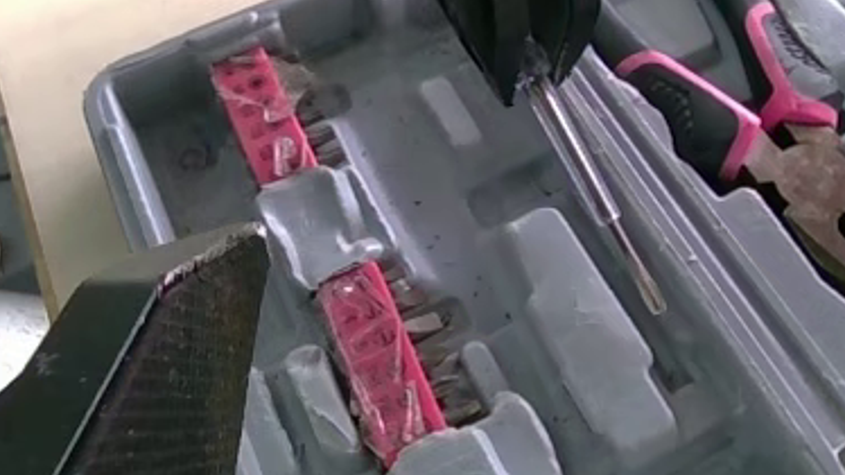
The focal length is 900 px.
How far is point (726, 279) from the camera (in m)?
0.211
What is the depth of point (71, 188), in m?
0.256
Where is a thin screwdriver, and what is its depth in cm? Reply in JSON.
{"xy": [547, 100], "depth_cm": 21.9}
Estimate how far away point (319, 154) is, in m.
0.238
